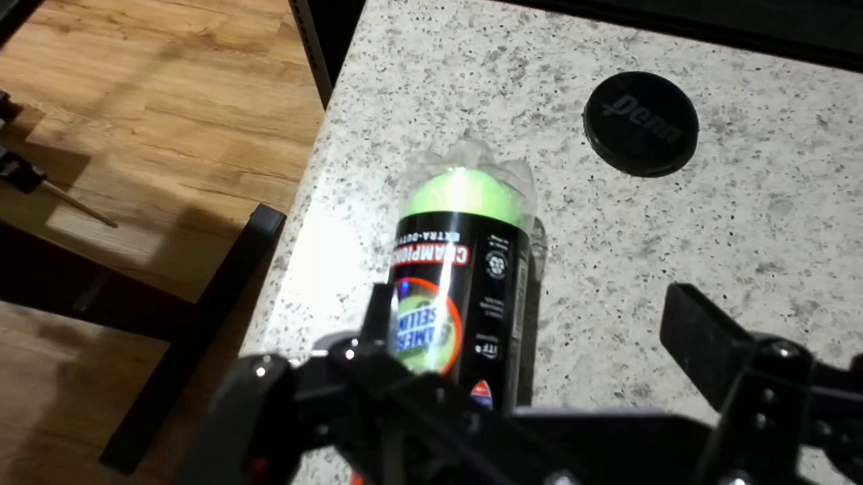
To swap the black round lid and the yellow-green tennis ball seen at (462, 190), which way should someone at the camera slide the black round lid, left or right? Left.
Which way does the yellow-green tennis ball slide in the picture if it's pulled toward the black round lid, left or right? Right.
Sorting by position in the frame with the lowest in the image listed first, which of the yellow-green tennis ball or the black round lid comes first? The yellow-green tennis ball.
